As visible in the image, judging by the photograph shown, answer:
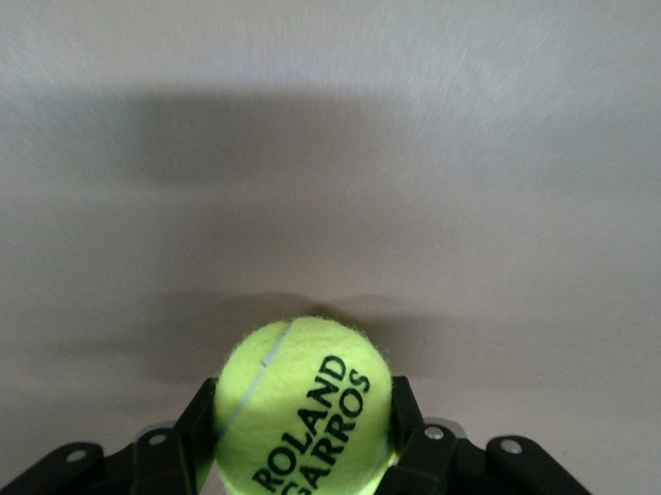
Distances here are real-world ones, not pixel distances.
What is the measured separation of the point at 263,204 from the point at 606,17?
0.444 feet

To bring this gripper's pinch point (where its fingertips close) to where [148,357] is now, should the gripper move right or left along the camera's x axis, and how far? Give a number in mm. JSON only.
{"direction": "left", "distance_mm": 72}

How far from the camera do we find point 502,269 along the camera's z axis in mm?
164

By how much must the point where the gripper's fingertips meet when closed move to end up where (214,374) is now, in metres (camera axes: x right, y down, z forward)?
(-0.043, -0.003, 0.017)

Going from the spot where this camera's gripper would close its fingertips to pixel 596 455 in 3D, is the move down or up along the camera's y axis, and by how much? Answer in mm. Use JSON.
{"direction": "down", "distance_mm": 43}

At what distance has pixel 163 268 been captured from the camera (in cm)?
16.3

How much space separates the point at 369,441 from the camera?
0.417ft

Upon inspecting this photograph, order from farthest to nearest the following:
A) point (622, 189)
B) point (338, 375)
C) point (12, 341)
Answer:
point (12, 341) → point (622, 189) → point (338, 375)

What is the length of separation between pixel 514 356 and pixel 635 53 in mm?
125

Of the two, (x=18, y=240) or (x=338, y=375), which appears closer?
(x=338, y=375)

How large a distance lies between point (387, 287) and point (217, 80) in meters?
0.102

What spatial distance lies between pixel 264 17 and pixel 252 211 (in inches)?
2.67

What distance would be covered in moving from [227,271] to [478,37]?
0.127 meters

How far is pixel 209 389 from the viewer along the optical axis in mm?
145

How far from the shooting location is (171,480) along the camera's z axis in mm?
88

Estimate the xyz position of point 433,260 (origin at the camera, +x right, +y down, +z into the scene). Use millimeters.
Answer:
(41, 5, 163)

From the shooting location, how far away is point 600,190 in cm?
15.4

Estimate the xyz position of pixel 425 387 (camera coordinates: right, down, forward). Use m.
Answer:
(0.042, 0.064, 0.184)

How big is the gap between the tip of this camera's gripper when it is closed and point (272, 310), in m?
0.037

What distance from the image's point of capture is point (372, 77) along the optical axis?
140 mm

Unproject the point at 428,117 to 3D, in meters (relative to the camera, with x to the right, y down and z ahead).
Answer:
(0.034, -0.048, 0.144)

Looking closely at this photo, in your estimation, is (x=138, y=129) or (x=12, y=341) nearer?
(x=138, y=129)

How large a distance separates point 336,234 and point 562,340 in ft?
0.368

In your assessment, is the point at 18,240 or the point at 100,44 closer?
the point at 100,44

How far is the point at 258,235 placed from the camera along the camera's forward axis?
15.8 cm

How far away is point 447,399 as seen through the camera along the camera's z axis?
186 mm

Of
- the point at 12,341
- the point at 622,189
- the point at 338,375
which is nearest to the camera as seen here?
the point at 338,375
